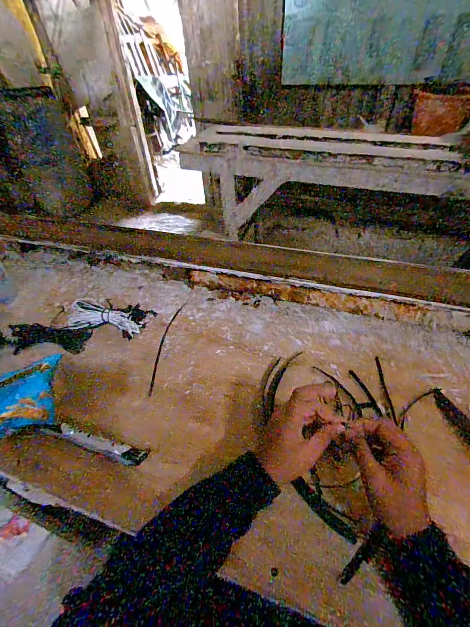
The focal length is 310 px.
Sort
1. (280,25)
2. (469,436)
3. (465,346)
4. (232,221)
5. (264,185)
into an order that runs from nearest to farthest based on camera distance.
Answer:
(469,436) → (465,346) → (264,185) → (232,221) → (280,25)

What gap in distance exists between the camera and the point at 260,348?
1.820ft

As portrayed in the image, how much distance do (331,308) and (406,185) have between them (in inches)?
34.46

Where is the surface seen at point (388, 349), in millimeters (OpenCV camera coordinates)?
(270, 64, 536)

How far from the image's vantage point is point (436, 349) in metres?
0.534

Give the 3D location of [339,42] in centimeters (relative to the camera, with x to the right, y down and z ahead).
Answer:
(62.5, -162.5, 183.1)

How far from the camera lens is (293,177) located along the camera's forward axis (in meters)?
1.450

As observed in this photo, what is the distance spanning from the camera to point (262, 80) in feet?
6.466

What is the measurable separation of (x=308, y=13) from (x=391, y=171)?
134.6 cm

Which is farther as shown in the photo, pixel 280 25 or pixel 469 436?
pixel 280 25

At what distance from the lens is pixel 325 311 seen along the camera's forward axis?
61.6cm

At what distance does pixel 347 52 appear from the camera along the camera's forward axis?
1.845 meters

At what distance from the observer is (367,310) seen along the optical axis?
586 millimetres

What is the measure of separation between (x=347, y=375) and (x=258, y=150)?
127.2cm

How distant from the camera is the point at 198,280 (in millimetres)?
671

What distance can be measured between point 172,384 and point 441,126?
173.5 cm

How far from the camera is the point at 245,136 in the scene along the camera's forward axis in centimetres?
150.0

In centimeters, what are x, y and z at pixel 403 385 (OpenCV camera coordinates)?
(26.6, 11.4, 48.1)

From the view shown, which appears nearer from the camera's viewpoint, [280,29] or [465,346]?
[465,346]

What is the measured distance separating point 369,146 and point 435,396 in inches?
49.88

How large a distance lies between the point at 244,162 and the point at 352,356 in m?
1.246

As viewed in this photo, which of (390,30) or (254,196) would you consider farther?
(390,30)

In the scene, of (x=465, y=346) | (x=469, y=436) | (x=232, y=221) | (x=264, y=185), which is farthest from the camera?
(x=232, y=221)
